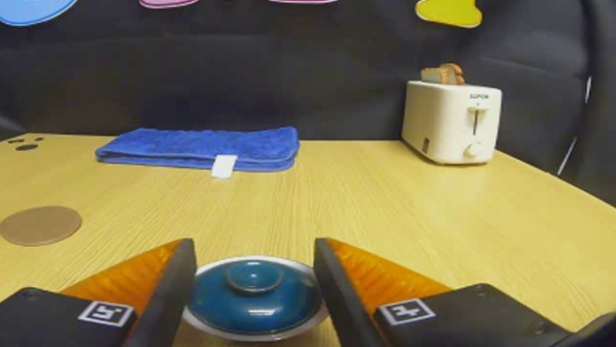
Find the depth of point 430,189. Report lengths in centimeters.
Around 38.7 centimeters.
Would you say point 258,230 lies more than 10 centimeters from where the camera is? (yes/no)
Yes
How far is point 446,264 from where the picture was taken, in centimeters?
I'd say 22.6 centimeters.
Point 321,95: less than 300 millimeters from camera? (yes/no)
No
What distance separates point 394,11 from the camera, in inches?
Its depth is about 18.2 inches.
